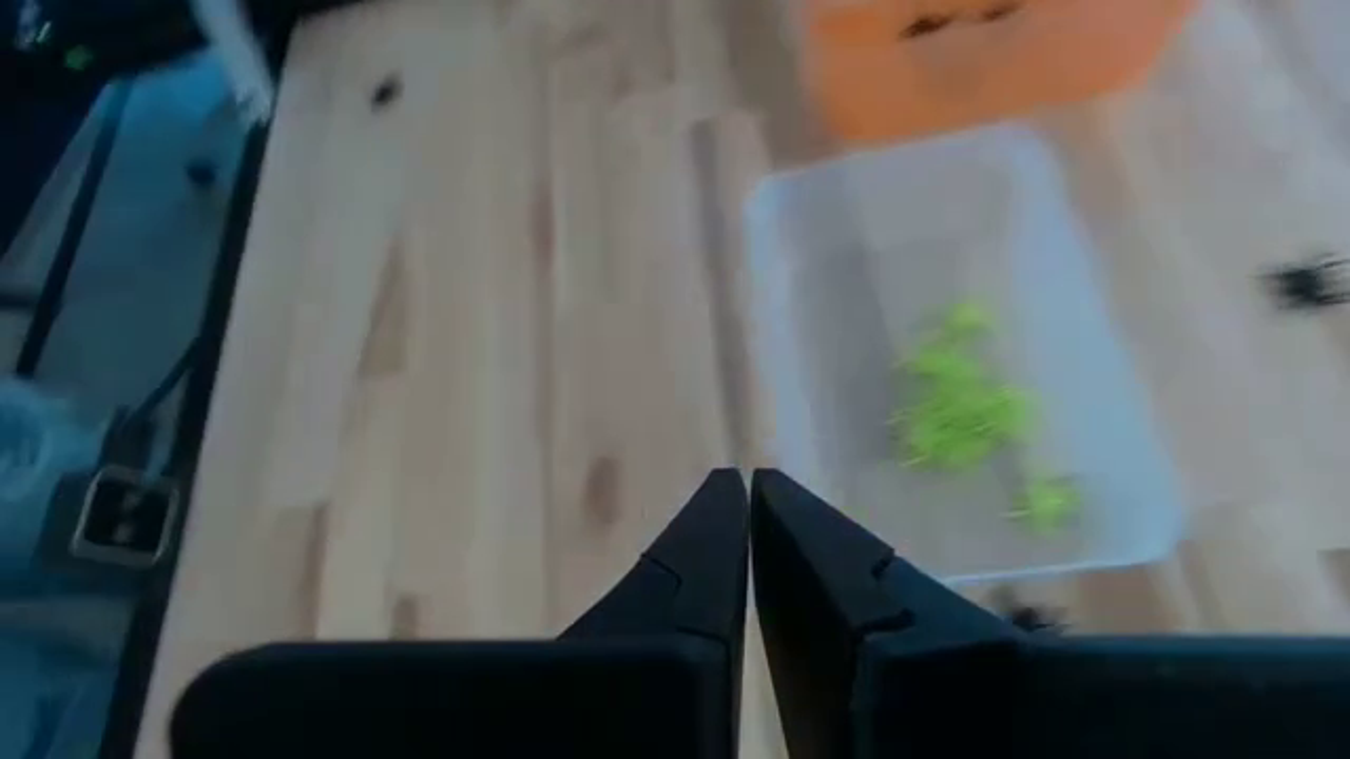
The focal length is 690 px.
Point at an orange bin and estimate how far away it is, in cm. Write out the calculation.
Pixel: (924, 66)
Edge pixels: (808, 71), (1144, 71)
Apparent span = 1144 - 808 = 336 px
Physical span ≈ 17.5 cm
Distance from the camera = focal length · physical span / apparent span = 690 · 17.5 / 336 = 35.9 cm
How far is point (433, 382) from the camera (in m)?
0.388
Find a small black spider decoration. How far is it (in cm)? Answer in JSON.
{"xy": [1310, 287], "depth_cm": 30.1}
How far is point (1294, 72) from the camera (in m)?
0.344
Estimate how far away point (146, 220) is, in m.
1.880
